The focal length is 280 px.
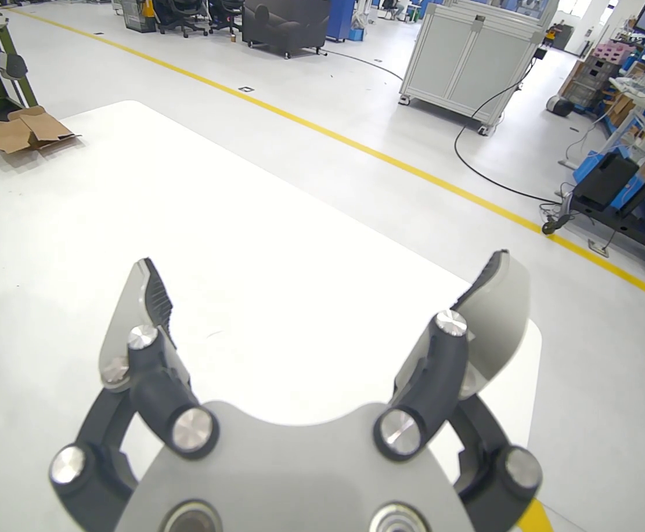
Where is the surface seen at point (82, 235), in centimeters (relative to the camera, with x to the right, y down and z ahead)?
(-34.9, -4.2, 36.9)

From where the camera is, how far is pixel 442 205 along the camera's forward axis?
1668 millimetres

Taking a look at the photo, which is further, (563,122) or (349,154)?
(563,122)

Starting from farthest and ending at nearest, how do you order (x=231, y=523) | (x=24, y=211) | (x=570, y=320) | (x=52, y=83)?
(x=52, y=83) → (x=570, y=320) → (x=24, y=211) → (x=231, y=523)

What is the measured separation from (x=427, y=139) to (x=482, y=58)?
816 millimetres

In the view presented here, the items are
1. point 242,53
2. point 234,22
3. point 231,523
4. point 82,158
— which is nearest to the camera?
point 231,523

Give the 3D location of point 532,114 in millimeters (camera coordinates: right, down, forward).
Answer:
(2672, -1903, 3308)

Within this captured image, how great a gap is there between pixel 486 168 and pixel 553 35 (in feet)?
16.753

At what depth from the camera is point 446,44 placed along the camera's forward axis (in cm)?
216.1

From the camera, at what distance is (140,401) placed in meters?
0.065

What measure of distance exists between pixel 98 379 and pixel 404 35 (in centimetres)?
674.0

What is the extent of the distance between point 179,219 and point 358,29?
5197mm

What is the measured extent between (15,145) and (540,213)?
96.42 inches

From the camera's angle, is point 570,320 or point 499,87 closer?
point 570,320

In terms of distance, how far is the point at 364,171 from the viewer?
1.752m

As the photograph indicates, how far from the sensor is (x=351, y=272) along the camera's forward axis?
41.5 cm

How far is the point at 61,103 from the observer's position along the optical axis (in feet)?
5.435

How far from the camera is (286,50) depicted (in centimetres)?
300.2

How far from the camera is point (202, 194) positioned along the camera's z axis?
46.4cm

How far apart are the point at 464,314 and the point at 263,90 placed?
111.64 inches

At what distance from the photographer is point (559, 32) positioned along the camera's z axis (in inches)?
176.68

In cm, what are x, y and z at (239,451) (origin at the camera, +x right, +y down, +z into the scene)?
(-1.7, 3.7, 5.6)
